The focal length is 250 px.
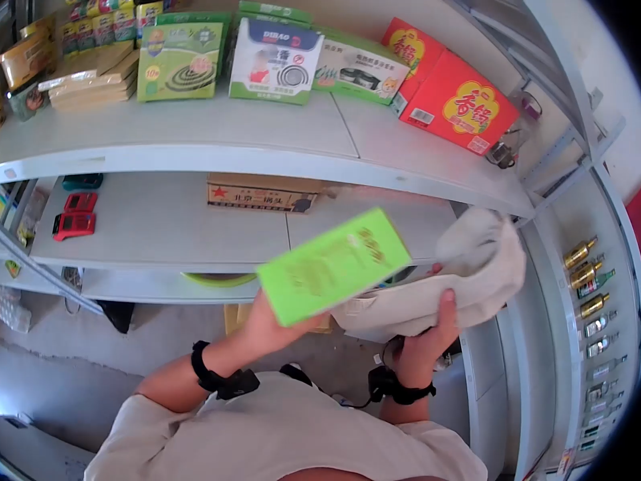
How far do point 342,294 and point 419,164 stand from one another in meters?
0.548

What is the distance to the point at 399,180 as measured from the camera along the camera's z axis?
0.430 metres

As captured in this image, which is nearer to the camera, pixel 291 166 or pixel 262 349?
pixel 262 349

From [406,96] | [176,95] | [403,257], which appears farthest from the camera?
[406,96]

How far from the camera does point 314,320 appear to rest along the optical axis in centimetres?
28.8

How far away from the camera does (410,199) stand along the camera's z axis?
922mm

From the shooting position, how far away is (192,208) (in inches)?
25.86

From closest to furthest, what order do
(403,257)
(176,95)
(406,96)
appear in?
(403,257)
(176,95)
(406,96)

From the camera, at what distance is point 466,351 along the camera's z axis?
113.0 cm

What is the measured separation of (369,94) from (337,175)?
26.5 cm

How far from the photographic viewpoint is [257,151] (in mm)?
345

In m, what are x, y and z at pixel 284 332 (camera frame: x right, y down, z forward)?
(-0.042, 0.112, 0.282)

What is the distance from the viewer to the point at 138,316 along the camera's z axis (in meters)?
1.086

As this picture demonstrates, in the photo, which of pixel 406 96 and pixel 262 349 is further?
pixel 406 96

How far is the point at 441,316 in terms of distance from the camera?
28.5cm

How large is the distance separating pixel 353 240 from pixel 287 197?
1.760 ft

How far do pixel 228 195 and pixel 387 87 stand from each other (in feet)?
1.667

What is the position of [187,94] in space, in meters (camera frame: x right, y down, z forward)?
(-0.200, -0.231, 0.292)

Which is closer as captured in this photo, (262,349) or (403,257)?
(403,257)

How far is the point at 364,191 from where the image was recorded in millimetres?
917

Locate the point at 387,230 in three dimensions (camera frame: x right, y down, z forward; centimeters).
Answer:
(5.7, -0.8, 20.5)

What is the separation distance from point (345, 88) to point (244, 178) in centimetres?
34.7

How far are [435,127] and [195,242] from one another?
2.540ft
